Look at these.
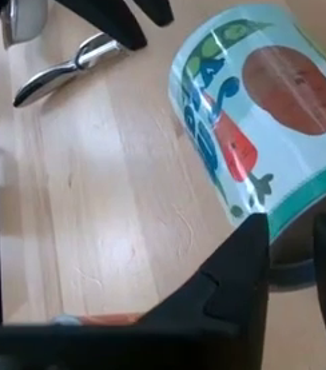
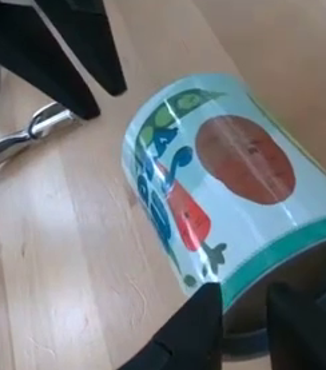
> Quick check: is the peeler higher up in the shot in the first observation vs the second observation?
Yes
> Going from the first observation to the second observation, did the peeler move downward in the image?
Yes
